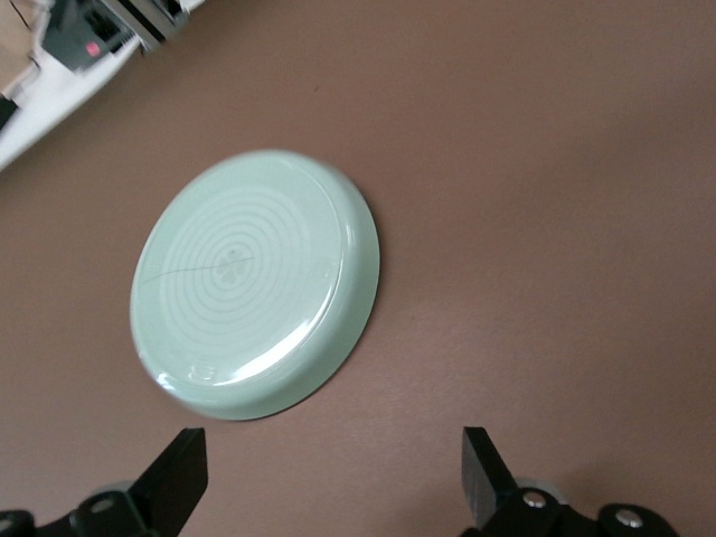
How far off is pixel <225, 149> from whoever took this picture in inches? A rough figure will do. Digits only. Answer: 15
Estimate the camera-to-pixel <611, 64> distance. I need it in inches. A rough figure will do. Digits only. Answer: 10
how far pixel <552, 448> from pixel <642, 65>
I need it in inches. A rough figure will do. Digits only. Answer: 8
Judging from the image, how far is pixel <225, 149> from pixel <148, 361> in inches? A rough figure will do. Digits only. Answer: 8
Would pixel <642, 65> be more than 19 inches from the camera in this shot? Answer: No.
